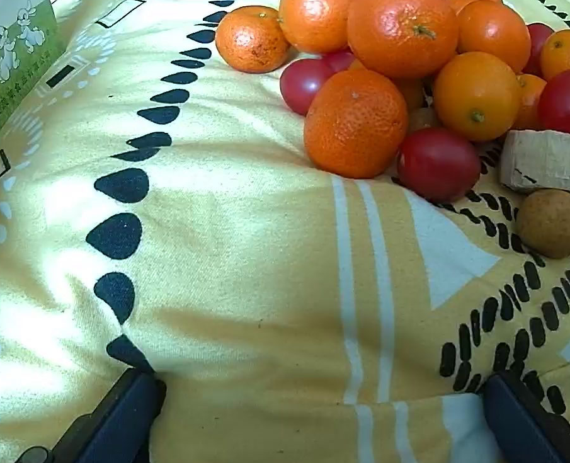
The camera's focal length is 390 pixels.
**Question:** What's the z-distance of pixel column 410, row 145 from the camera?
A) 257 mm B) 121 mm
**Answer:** B

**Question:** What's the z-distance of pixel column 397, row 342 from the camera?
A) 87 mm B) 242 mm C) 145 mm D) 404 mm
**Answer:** A

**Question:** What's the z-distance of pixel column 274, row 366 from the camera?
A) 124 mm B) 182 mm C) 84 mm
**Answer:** C

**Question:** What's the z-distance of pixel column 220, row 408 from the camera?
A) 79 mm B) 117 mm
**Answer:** A

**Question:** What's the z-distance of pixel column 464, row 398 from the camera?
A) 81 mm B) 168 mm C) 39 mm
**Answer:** A

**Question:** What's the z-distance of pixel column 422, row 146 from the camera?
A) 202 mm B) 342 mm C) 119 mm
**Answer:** C

